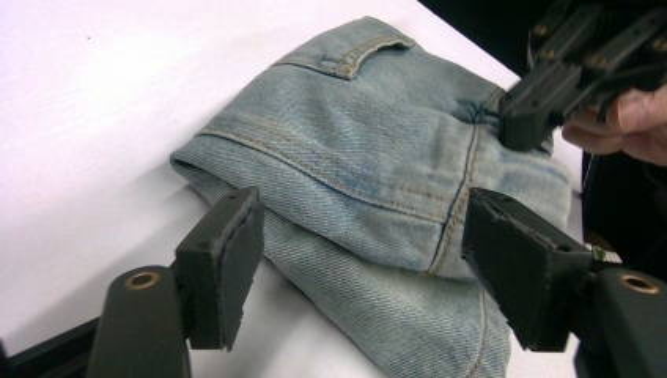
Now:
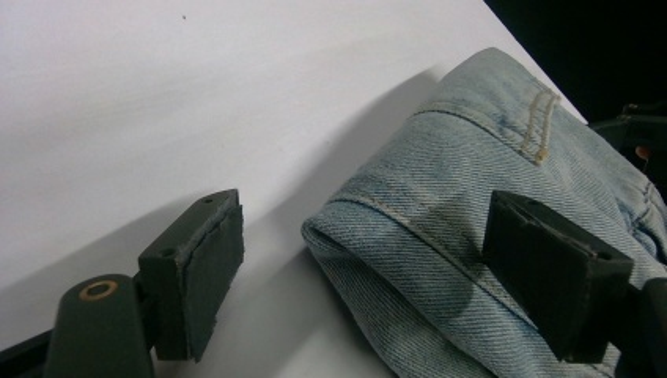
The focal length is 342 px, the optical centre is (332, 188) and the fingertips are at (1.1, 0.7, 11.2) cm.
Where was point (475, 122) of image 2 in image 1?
[298, 64]
